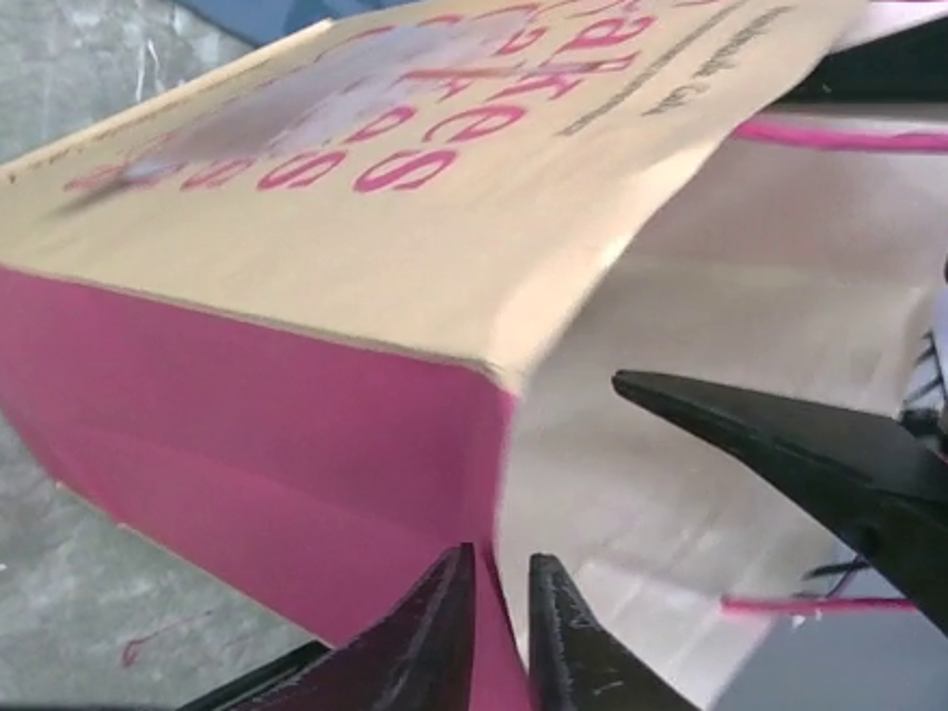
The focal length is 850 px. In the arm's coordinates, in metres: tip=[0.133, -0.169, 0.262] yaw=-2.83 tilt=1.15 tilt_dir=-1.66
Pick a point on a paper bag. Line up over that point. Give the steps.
Paper bag: at (271, 353)
Going straight down, the gripper lands at: (353, 564)
Offset right in the picture ≈ -0.035 m
Offset up in the picture ≈ 0.036 m
Picture right, in the arm's axes = (cos(yaw), sin(yaw)) = (cos(-2.83), sin(-2.83)) = (-0.952, -0.307)
Picture up, in the arm's axes = (-sin(yaw), cos(yaw)) = (0.307, -0.952)
Move = offset right × picture right + offset up × picture up = -0.035 × (-0.952, -0.307) + 0.036 × (0.307, -0.952) = (0.044, -0.024) m
New position = tip + move = (0.133, -0.169) + (0.044, -0.024) = (0.177, -0.193) m
Length of the move = √(0.044² + (-0.024)²) = 0.050 m
Lined up already (within 0.02 m)? 0.050 ≥ 0.02, so no
